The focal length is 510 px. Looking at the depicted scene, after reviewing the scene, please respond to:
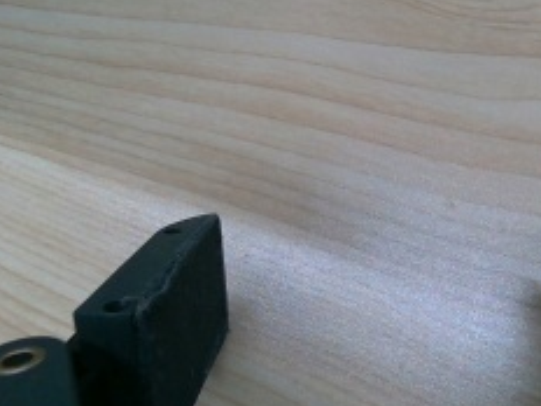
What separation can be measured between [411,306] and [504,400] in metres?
0.03

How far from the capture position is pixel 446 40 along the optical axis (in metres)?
0.14

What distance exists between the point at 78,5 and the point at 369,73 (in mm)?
90

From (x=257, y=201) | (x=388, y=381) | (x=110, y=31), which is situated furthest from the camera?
(x=110, y=31)

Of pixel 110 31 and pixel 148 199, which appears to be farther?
pixel 110 31

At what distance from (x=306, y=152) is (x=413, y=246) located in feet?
0.12

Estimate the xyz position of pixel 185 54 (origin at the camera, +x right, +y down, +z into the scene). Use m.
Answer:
(-0.023, -0.041, 0.148)

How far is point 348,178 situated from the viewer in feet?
0.39

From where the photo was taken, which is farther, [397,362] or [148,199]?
[148,199]

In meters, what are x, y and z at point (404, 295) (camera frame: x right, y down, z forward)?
(0.028, 0.019, 0.103)

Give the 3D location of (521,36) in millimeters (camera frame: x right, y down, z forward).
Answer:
(71, -48, 138)

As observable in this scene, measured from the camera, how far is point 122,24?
15.8cm

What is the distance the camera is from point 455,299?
0.332 ft

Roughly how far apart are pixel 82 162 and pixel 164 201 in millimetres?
25

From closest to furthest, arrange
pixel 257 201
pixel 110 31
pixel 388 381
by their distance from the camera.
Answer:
pixel 388 381 → pixel 257 201 → pixel 110 31

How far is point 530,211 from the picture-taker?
0.11 m

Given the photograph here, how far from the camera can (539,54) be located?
13.3 centimetres

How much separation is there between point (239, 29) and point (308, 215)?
66 millimetres

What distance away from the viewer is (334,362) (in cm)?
9.8

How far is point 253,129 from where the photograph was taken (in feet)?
0.43

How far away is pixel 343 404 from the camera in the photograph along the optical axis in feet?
0.31

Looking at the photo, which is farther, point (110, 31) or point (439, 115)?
point (110, 31)
